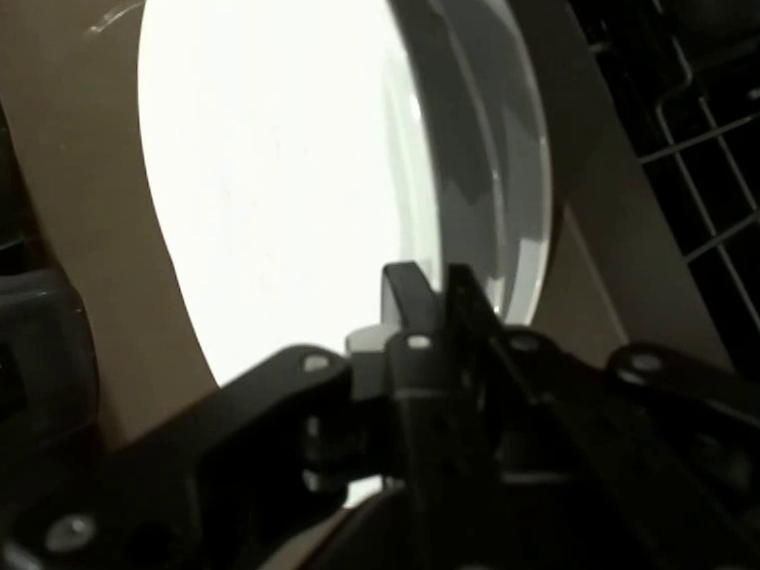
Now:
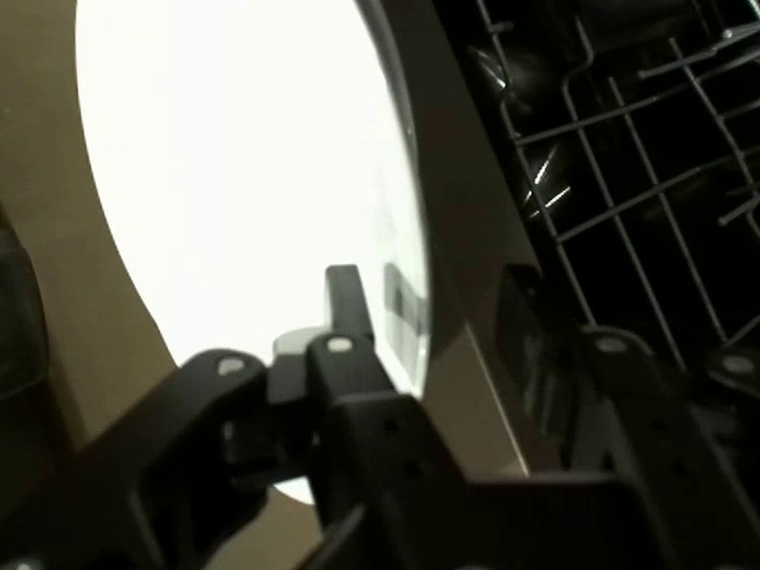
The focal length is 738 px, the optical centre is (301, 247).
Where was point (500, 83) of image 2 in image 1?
hidden
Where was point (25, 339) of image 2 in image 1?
[76, 382]
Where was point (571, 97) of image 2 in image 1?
[665, 119]
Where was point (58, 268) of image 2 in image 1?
[113, 308]
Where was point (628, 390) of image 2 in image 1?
on the gripper
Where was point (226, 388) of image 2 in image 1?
on the gripper
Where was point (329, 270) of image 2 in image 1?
moved
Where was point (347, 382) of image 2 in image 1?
on the gripper
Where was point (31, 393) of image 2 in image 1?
[77, 435]
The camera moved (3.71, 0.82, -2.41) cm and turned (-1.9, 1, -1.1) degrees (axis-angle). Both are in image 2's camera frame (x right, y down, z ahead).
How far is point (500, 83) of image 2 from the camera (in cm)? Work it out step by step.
In image 1: hidden, so can't triangulate
Depth ≈ 39.6 cm
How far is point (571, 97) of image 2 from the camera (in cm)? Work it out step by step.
In image 1: (665, 119)
Lens distortion: small
Corrected for the turn = (665, 119) rotated by (1.9, -1, 1.1) degrees = (654, 102)
Shift in x = 654 − 571 = 83 px
Pixels from centre = 654 − 301 = 353 px
Depth = (focal length × move right − pixels from centre × move ahead) / shift = (738 × 3.71 − 353 × (-2.41)) / 83 = (2737.98 − (-850.73)) / 83 = 3588.71 / 83 = 43.2 cm
